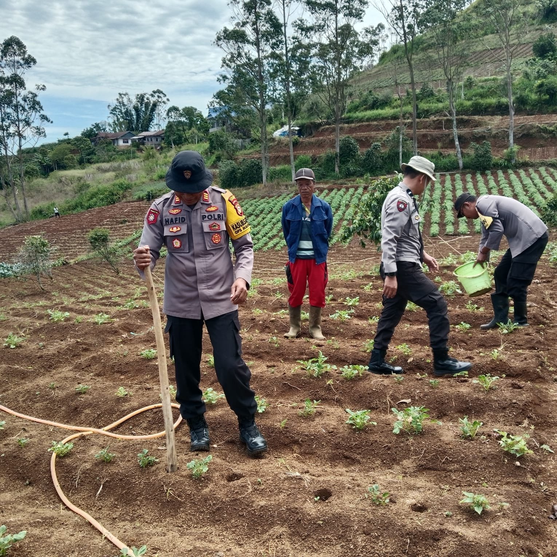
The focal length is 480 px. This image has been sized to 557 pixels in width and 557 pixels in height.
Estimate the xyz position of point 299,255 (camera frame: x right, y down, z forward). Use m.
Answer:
(0.24, -0.25, 5.40)

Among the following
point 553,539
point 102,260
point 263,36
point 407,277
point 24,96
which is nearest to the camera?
point 553,539

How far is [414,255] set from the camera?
408 cm

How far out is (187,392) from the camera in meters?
3.23

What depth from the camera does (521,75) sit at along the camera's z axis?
3891 centimetres

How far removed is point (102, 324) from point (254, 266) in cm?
881

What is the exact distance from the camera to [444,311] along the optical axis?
3990 mm

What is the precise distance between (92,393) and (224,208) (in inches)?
89.8

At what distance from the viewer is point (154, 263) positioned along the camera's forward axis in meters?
3.10

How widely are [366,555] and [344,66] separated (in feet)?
118

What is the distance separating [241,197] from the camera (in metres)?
29.6

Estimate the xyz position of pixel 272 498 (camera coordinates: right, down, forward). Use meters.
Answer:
(-0.03, 1.20, 2.64)

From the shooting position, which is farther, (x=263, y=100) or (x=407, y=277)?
(x=263, y=100)

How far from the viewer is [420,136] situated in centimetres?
3491

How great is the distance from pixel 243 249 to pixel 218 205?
1.09ft

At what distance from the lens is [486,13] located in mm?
27938

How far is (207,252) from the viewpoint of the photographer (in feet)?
10.2

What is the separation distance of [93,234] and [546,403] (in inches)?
550

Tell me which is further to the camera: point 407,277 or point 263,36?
point 263,36

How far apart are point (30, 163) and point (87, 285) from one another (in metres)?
48.2

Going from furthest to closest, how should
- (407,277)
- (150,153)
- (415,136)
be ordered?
(150,153) → (415,136) → (407,277)

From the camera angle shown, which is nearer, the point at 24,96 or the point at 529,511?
the point at 529,511

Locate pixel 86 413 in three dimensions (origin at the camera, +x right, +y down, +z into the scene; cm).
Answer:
(-158, 111, 397)
